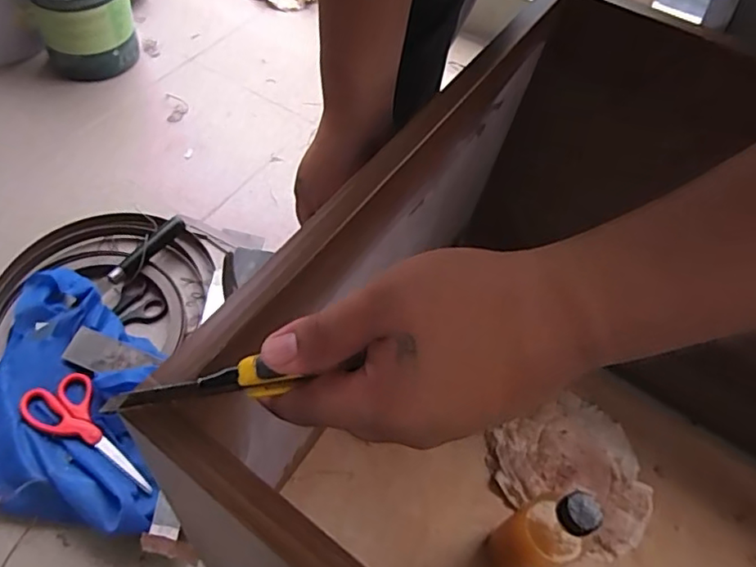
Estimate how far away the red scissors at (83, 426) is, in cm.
64.2
